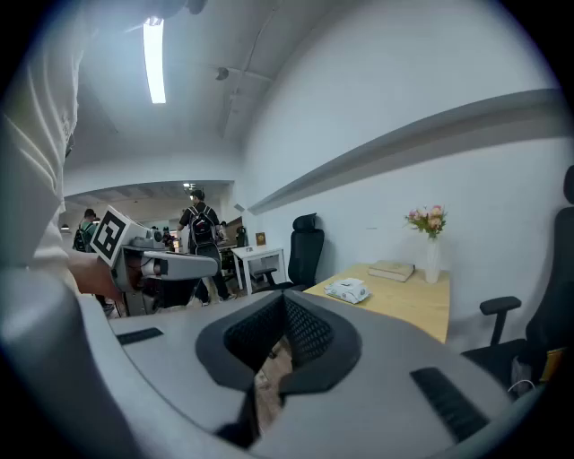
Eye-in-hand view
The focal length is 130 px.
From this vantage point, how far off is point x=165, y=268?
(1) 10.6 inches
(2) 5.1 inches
2
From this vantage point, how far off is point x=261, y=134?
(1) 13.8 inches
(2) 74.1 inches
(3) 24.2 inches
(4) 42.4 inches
2
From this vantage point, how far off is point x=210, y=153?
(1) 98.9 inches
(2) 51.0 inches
1
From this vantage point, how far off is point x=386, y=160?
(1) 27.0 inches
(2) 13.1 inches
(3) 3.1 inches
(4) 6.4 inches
1
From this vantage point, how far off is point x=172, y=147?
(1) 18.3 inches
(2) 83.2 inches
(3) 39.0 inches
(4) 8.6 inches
2
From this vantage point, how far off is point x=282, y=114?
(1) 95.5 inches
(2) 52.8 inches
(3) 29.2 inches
2
